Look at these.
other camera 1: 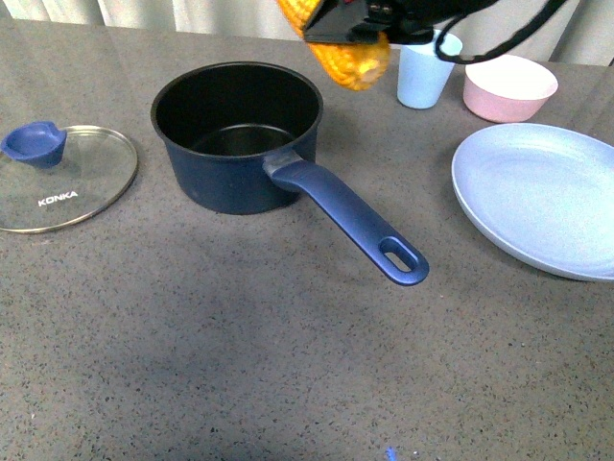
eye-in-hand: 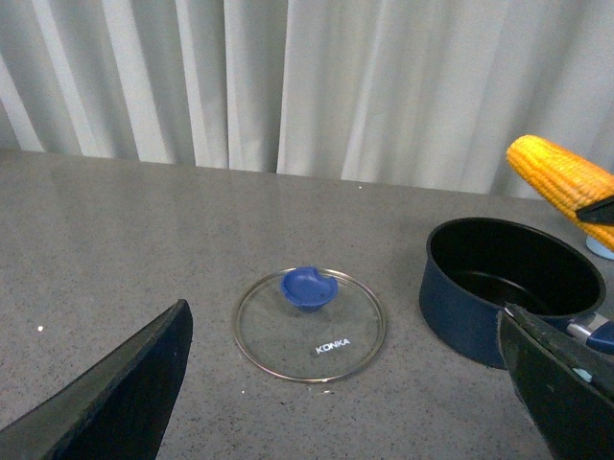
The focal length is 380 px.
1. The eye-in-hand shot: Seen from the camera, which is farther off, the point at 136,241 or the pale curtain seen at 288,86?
pale curtain seen at 288,86
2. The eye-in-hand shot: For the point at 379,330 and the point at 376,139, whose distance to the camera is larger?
point at 376,139
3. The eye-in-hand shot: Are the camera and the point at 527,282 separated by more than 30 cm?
Yep
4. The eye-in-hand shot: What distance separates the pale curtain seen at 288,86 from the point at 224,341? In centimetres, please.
44.9
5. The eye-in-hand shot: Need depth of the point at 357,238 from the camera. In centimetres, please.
58.0
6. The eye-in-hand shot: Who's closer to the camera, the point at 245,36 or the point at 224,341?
point at 224,341
